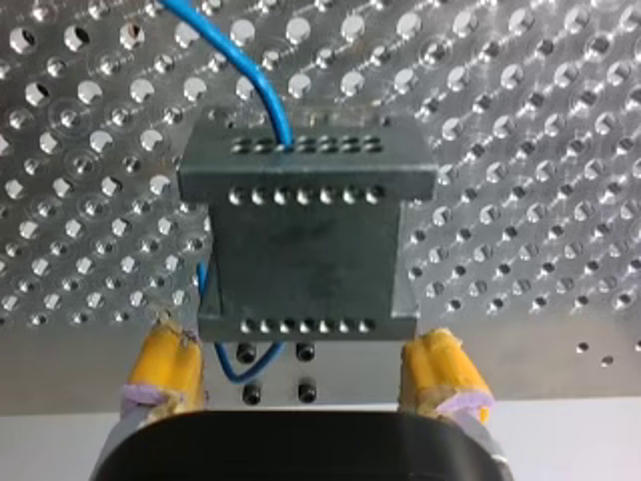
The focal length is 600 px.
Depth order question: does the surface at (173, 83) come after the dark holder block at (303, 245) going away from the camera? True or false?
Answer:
true
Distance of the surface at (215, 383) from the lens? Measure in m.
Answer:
0.310 m
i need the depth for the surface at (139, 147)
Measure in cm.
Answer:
24.0 cm
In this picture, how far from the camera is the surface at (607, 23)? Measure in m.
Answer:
0.224 m
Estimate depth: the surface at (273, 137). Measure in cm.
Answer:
11.8 cm
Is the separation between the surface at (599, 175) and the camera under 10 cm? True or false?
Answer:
false
